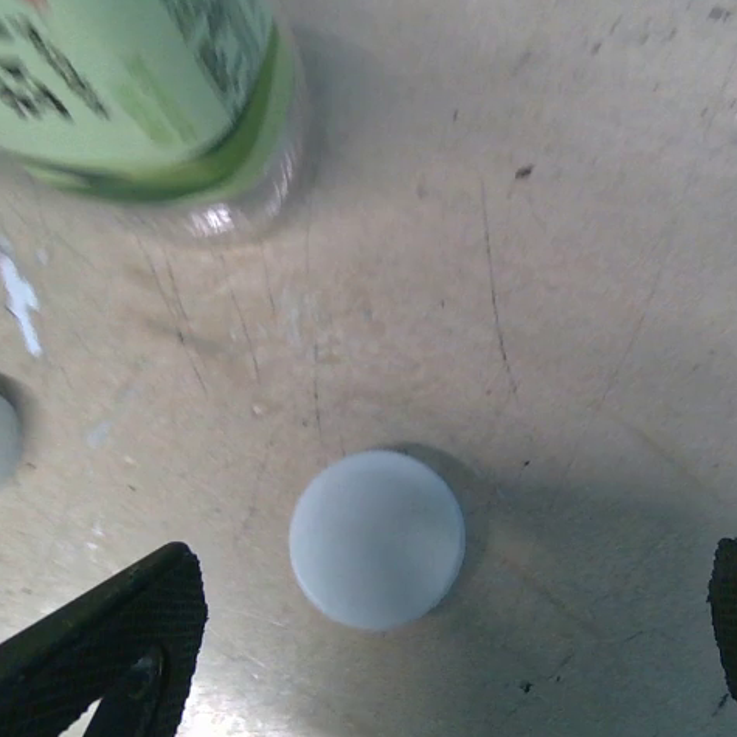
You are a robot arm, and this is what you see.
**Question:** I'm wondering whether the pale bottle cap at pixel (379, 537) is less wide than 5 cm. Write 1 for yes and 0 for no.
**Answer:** 1

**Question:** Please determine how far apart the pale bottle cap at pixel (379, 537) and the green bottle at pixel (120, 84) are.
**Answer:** approx. 10.3 cm

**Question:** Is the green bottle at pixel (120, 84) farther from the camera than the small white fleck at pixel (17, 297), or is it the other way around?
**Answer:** the small white fleck

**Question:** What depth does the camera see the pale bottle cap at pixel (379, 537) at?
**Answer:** approx. 13.9 cm

